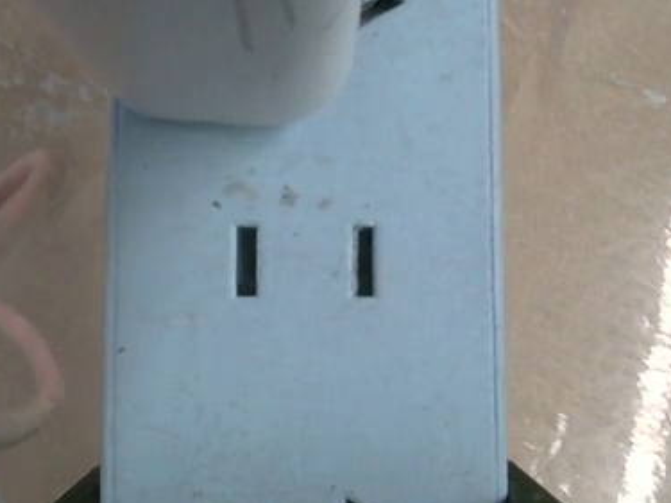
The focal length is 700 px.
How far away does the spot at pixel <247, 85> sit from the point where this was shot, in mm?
63 millimetres
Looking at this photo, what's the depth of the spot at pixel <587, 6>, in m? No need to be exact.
0.22 metres
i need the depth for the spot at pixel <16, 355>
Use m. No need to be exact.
0.17 metres
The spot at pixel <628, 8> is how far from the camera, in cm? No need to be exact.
22 centimetres
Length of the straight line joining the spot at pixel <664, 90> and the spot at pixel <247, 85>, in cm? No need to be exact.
18 centimetres
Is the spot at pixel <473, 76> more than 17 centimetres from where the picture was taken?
no
